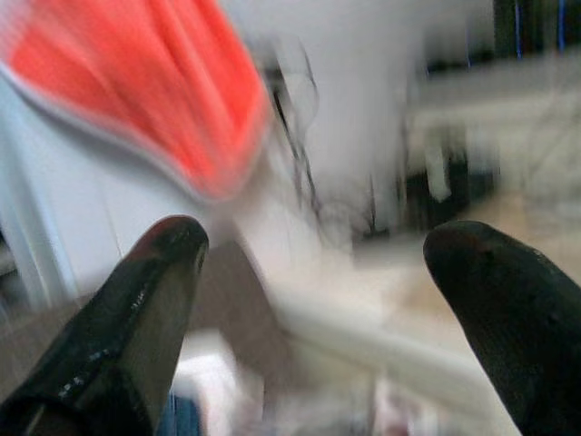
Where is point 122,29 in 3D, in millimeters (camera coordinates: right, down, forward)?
(-174, -190, 377)

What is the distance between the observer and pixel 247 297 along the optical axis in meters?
0.493

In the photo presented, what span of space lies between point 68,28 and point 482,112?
827mm

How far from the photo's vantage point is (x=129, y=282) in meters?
0.067

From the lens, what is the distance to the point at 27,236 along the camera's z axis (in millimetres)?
487

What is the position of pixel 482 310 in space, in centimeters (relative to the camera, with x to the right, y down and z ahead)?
(4.2, 2.1, 8.1)

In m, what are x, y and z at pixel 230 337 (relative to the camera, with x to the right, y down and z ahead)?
(-0.077, 0.156, 0.464)

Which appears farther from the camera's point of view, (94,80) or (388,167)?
(388,167)

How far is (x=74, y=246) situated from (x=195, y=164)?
0.166m

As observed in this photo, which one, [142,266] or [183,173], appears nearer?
[142,266]

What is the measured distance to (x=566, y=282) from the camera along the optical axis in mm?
68

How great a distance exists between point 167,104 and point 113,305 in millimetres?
392

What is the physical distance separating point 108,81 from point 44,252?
0.232 m

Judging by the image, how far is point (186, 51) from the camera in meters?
0.408

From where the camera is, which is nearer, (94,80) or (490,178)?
(94,80)

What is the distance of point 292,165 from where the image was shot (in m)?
0.689

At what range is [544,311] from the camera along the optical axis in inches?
2.50

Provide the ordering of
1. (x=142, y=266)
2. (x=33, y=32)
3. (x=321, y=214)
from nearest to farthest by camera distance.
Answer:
(x=142, y=266) < (x=33, y=32) < (x=321, y=214)

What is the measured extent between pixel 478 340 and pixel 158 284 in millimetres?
71

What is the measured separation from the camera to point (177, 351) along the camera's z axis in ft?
0.264

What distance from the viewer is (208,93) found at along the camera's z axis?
16.97 inches

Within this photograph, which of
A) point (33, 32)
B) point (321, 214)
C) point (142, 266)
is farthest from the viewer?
point (321, 214)

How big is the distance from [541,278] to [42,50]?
0.450 m
